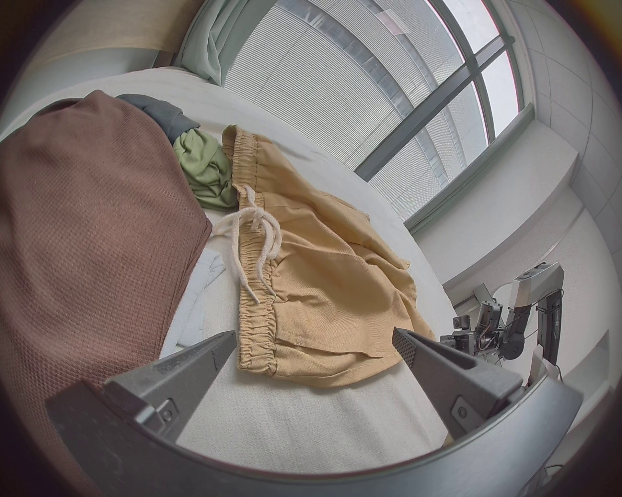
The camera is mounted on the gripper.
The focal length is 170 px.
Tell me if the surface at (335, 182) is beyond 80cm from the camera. No
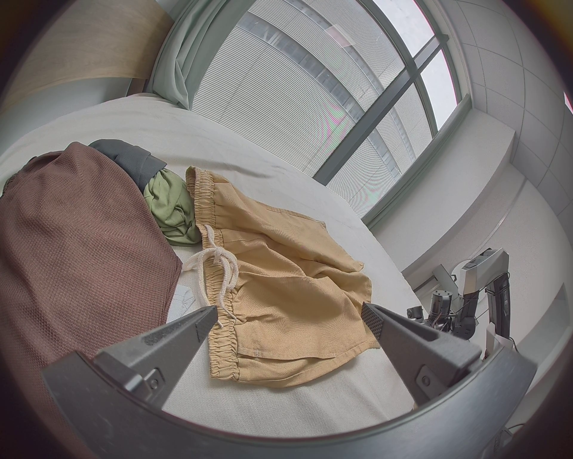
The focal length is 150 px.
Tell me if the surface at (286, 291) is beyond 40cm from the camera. No
